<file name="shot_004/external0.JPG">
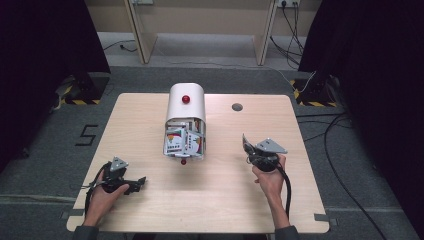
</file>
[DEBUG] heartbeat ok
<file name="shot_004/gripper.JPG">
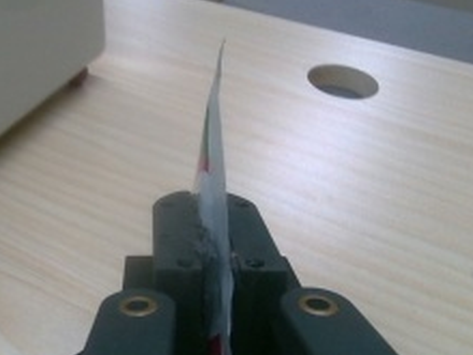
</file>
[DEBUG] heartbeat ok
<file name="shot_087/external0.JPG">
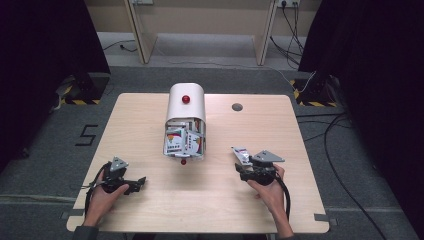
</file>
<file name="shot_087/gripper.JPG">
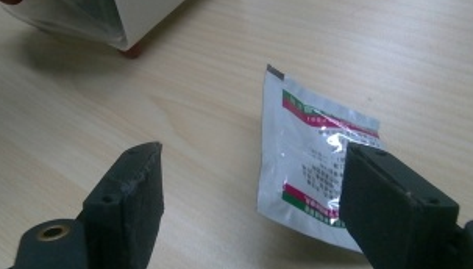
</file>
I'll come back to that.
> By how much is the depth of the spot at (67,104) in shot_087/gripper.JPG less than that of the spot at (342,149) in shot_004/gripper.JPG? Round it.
8 centimeters.
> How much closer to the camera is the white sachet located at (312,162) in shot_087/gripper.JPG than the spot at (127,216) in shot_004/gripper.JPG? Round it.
8 centimeters.
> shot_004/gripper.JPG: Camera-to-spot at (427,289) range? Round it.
22 centimeters.
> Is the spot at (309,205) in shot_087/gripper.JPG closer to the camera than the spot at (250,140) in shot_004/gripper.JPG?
Yes.
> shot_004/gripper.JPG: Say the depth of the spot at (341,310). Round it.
7 centimeters.
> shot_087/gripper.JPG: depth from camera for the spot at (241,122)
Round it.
19 centimeters.
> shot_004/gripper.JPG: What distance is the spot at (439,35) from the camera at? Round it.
195 centimeters.
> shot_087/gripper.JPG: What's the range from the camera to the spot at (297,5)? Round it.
27 centimeters.
